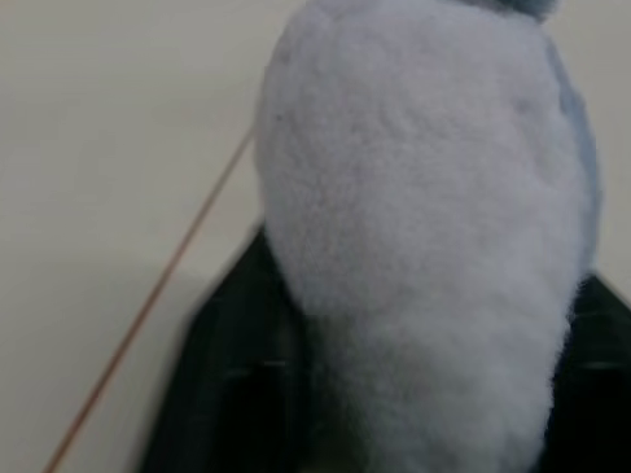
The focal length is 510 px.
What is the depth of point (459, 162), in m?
0.060
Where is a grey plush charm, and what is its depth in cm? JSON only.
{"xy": [426, 149], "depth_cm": 6.1}
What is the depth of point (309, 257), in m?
0.064
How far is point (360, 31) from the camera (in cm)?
6.9
